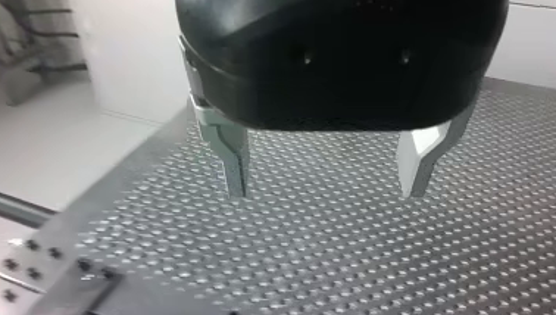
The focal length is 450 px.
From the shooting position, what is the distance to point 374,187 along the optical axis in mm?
583

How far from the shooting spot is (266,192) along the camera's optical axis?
573mm

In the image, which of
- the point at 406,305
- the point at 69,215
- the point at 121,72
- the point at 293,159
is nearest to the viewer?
the point at 406,305

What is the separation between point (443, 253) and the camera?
49.0cm

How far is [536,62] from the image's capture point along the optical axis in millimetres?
1227

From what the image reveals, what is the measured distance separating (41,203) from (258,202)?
1.396m

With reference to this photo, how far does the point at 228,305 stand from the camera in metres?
0.433

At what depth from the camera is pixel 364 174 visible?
0.607 m

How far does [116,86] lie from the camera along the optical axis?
2.063 meters

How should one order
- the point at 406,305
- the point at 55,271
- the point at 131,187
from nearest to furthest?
the point at 406,305 → the point at 55,271 → the point at 131,187

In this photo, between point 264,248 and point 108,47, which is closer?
point 264,248

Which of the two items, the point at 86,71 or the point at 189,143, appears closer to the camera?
the point at 189,143

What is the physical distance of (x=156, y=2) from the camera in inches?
68.89

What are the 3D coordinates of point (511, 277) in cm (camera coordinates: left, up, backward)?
(-24.5, -12.6, -46.3)

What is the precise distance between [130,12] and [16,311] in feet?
5.266

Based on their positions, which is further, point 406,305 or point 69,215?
point 69,215

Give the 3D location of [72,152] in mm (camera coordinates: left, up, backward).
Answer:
(866, 21, -1926)

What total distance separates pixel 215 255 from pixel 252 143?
22.1cm

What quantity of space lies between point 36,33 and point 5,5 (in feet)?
0.614

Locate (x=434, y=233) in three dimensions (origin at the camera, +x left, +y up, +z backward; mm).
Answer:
(-183, -89, -516)

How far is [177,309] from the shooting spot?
42.9cm

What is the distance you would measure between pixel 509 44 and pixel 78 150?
1.674 meters

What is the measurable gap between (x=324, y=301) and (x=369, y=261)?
7.5cm
